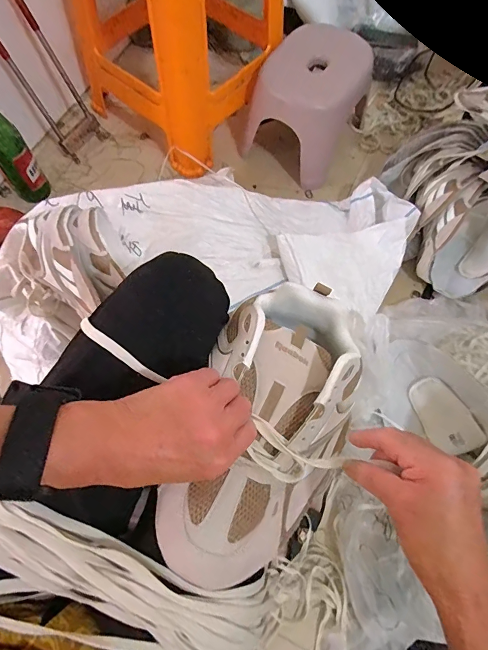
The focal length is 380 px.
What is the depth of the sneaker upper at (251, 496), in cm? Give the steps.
Edges: (318, 293), (204, 589)
Real size: about 28.1 cm
Size in pixels = sqrt((318 - 204)^2 + (589 - 293)^2) = 317 px
Depth = focal length * real size / size in pixels = 380 * 28.1 / 317 = 33.7 cm
